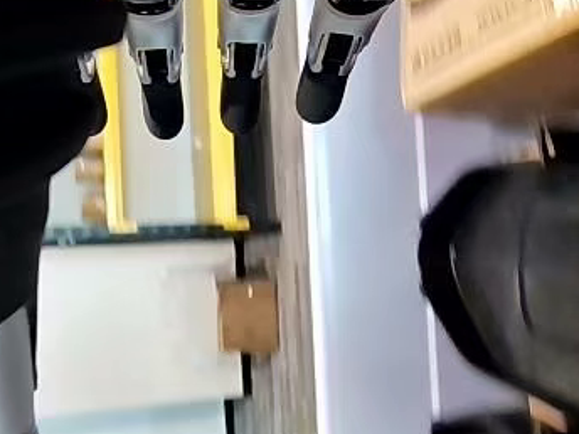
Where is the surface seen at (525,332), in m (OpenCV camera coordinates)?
(0.124, 0.061, 0.302)

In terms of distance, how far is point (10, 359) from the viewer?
7.0 centimetres

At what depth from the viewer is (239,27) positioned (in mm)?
149

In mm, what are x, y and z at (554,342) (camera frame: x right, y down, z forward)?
(131, 63, 287)

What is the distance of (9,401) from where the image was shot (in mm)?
73

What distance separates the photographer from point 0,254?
61 mm

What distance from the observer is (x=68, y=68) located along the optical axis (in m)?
0.058

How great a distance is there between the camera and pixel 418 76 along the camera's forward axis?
31.4cm

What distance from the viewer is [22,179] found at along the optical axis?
5.7 centimetres

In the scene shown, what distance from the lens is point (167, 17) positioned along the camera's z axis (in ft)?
0.453

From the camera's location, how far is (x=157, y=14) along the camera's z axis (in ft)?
0.445

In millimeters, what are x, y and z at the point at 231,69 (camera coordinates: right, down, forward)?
(-18, -46, 164)
